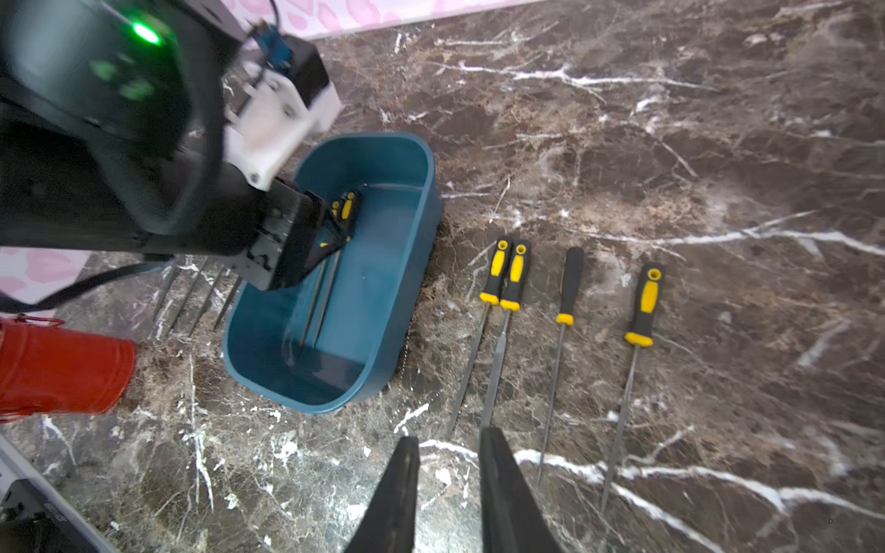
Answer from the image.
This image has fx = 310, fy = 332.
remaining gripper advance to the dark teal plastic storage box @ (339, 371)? 172 millimetres
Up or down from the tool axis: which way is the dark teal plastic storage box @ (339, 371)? down
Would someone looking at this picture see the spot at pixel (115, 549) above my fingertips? no
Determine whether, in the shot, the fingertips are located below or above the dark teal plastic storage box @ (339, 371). below
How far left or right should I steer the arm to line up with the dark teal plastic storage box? left: 105 millimetres
